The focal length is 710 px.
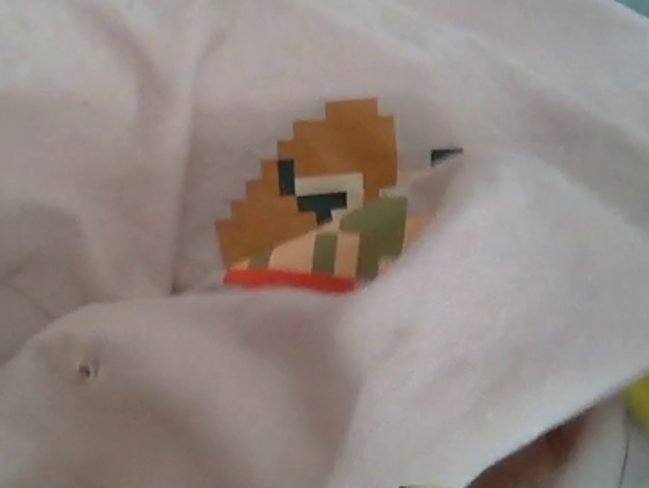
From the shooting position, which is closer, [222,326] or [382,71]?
[222,326]

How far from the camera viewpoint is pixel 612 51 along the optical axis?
15.70 inches

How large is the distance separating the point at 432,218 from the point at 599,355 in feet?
0.157

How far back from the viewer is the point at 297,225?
0.270 metres

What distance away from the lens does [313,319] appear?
0.500ft

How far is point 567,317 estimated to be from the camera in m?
0.159

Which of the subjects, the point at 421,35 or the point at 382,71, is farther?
the point at 421,35

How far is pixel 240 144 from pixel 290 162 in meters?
0.022

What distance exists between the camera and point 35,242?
20.6cm

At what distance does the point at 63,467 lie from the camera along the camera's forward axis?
16.1 cm

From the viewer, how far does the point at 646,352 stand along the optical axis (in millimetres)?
158

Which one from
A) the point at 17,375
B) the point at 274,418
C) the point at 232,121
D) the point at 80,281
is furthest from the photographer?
the point at 232,121

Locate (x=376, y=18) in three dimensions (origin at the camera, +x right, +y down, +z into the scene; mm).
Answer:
(22, -98, 314)

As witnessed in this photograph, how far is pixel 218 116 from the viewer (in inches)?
9.71

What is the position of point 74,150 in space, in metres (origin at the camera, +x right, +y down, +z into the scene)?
(-0.080, -0.030, 0.219)

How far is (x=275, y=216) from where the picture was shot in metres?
0.265

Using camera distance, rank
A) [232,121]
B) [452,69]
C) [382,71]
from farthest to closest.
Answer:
[452,69]
[382,71]
[232,121]

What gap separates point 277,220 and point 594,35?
0.228 m

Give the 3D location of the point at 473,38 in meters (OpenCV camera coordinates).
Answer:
(0.067, -0.094, 0.335)

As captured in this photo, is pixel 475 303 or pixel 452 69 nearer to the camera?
pixel 475 303

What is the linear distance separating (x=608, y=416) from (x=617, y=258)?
0.172ft

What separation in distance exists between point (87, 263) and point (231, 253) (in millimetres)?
58
